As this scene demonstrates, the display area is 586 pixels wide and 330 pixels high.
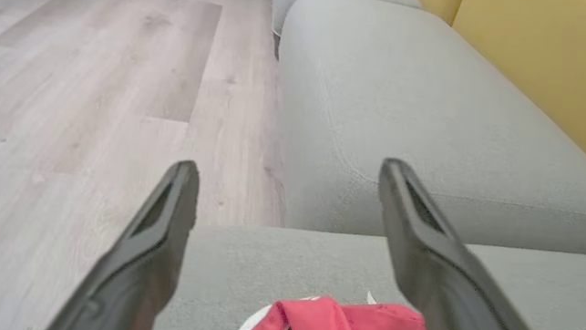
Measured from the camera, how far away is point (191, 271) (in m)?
0.493

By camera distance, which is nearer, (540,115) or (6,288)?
(6,288)

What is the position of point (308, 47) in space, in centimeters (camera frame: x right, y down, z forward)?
(4.2, -30.4, 116.3)

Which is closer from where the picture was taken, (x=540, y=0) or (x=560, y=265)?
(x=560, y=265)

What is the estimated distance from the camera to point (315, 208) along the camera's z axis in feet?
2.505

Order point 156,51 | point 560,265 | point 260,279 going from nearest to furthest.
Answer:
point 260,279 → point 560,265 → point 156,51

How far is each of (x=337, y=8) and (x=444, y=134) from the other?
712 mm

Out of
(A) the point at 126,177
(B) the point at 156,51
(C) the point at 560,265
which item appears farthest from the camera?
(B) the point at 156,51

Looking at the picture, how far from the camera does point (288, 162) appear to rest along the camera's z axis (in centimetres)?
100.0

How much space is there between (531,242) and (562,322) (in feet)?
0.823

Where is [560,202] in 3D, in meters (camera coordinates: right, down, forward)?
(0.438, 0.061, 0.769)

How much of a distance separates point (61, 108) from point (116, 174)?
1.125ft

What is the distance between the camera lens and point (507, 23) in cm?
132.4

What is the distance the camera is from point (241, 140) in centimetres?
134.0

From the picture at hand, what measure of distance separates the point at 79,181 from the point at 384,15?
0.998 m

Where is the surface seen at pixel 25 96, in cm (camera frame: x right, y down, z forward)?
(-77.4, -19.8, 129.3)

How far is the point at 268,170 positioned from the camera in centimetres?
125.4

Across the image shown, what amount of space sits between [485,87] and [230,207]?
0.660m

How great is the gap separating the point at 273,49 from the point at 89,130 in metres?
0.947

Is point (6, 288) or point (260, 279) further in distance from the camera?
point (6, 288)

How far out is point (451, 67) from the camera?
1122mm

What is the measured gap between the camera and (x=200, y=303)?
456 mm

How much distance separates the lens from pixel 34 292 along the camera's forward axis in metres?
0.824
